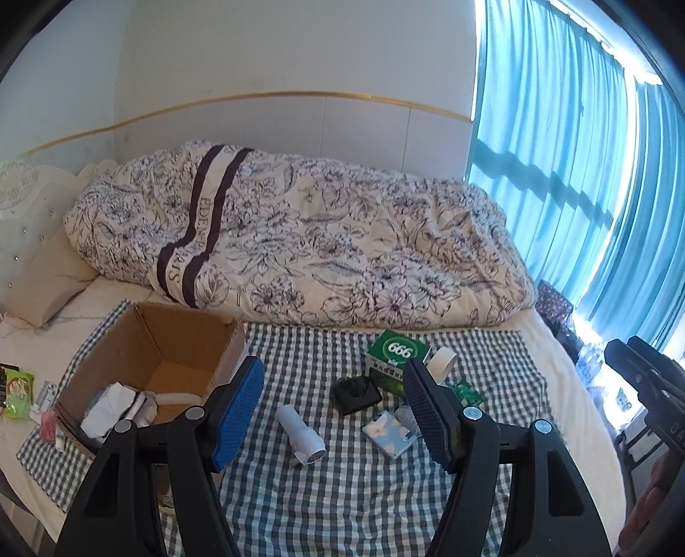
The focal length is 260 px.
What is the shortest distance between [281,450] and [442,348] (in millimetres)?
319

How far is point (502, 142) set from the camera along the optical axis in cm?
103.6

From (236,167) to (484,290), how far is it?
2.671 feet

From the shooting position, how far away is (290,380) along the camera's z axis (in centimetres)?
45.6

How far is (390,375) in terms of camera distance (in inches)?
16.29

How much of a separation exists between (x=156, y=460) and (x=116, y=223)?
85.0cm

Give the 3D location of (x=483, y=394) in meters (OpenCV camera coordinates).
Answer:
(0.293, 0.195, 0.423)

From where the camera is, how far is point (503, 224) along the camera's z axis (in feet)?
2.537

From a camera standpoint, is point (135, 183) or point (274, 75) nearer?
point (135, 183)

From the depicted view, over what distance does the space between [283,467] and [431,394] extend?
0.329 metres

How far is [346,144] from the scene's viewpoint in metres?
1.083

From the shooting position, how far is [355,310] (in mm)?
554

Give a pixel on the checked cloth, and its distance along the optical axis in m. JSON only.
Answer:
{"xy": [343, 493], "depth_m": 0.288}

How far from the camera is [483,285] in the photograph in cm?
56.1

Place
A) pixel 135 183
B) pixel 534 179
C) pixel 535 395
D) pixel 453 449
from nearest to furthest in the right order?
1. pixel 453 449
2. pixel 535 395
3. pixel 135 183
4. pixel 534 179

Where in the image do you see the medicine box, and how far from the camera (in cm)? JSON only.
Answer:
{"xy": [396, 358], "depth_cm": 41.2}

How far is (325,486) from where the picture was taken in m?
0.294

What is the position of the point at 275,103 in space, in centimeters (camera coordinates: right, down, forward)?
(-26.1, -88.7, 98.0)

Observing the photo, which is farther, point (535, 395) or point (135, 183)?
point (135, 183)
